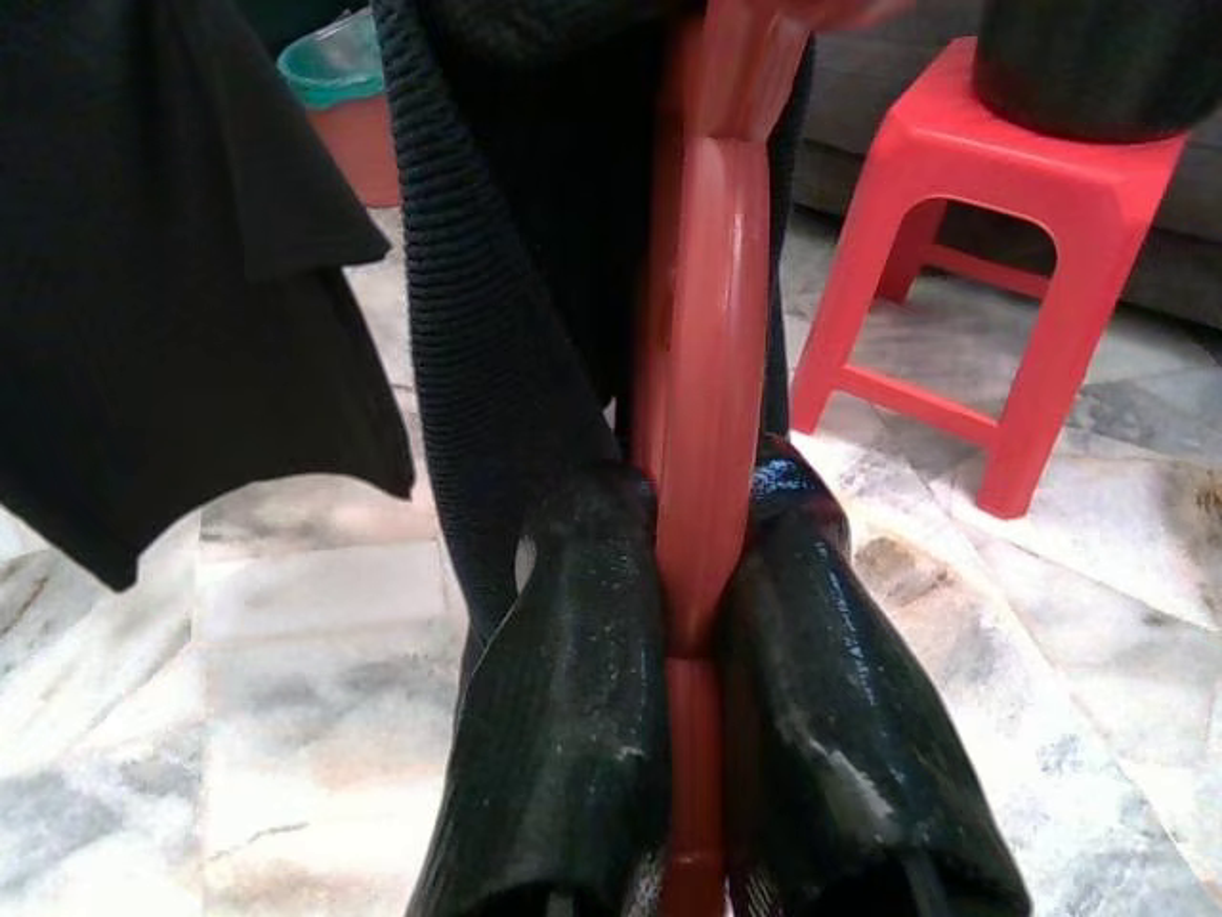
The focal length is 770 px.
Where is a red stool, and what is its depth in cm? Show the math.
Position in the image: (940, 151)
Opposite edges: (847, 217), (1105, 329)
Size in the image = √((1105 - 847)² + (329 - 217)²) = 281 px
Physical size ≈ 30.4 cm
Distance from the camera = focal length · physical size / size in the image = 770 · 30.4 / 281 = 83.3 cm
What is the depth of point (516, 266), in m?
0.086
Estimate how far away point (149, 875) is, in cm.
76.7
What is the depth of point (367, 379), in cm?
71.4
